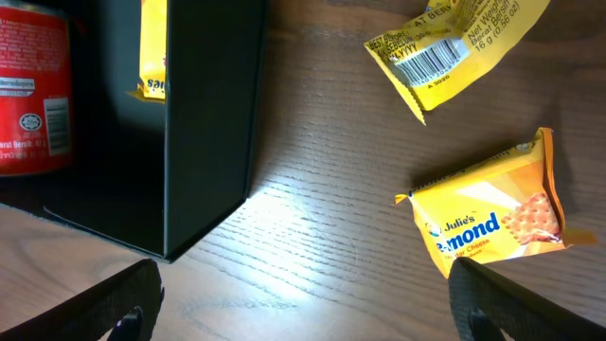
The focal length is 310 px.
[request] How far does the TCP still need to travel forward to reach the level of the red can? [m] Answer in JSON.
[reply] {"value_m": 0.113}
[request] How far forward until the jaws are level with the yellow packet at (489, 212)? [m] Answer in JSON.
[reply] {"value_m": 0.054}
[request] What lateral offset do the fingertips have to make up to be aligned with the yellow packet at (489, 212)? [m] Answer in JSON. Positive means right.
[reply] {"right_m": 0.091}
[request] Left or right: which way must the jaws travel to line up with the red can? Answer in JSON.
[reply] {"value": "left"}
